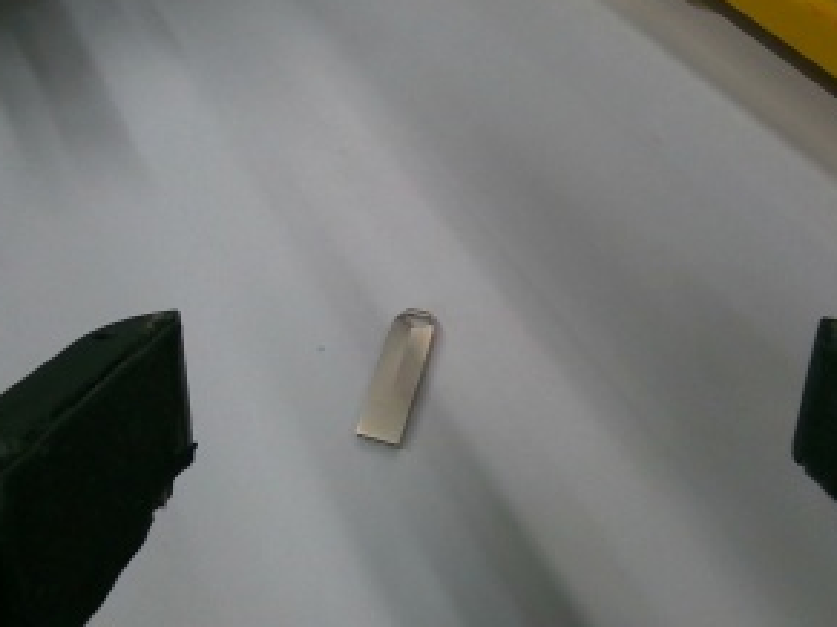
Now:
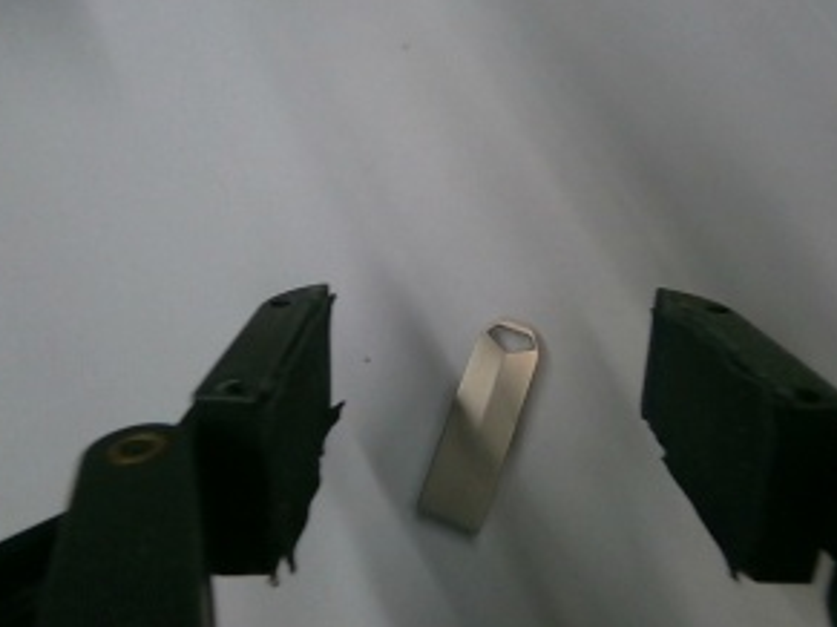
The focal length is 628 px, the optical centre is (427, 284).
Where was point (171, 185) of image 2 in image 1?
[182, 244]
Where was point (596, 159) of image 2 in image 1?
[471, 205]
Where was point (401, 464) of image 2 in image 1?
[343, 408]
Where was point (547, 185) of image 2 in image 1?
[439, 224]
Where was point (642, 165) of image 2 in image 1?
[502, 207]
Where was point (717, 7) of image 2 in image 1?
[548, 107]
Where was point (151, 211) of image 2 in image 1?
[168, 261]
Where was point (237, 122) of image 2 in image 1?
[228, 201]
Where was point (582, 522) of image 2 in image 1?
[467, 433]
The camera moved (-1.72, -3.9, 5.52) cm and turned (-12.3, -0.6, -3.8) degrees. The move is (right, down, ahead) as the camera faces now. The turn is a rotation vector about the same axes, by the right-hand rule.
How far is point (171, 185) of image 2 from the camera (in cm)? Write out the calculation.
Same point in image 1: (182, 244)
Lens distortion: small
Without the rotation = (182, 244) rotated by (12.3, 0.6, 3.8) degrees = (188, 88)
Parallax in y = 88 - 185 = -97 px
Pixels from centre = 88 - 284 = -196 px
Depth = (focal length · move down - pixels from centre · move ahead) / parallax = (628 · (-3.9) - (-196) · 5.52) / (-97) = (-2449.2 - (-1081.92)) / (-97) = -1367.28 / (-97) = 14.1 cm
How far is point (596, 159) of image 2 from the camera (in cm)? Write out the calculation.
Same point in image 1: (471, 205)
Lens distortion: small
Without the rotation = (471, 205) rotated by (12.3, 0.6, 3.8) degrees = (490, 66)
Parallax in x = 490 - 596 = -106 px
Pixels from centre = 490 - 427 = 63 px
Depth = (focal length · move right - pixels from centre · move ahead) / parallax = (628 · (-1.72) - 63 · 5.52) / (-106) = (-1080.16 - 347.76) / (-106) = -1427.92 / (-106) = 13.5 cm
